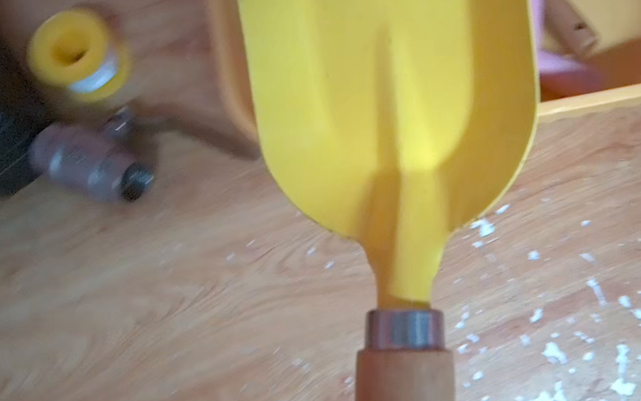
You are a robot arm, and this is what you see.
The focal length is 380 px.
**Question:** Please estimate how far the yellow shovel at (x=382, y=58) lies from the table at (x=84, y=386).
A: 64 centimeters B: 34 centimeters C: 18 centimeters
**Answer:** B

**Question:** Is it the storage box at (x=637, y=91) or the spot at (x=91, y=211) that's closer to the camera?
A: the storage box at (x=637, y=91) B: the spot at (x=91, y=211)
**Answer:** A

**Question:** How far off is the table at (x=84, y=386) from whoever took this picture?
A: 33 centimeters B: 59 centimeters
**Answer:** A

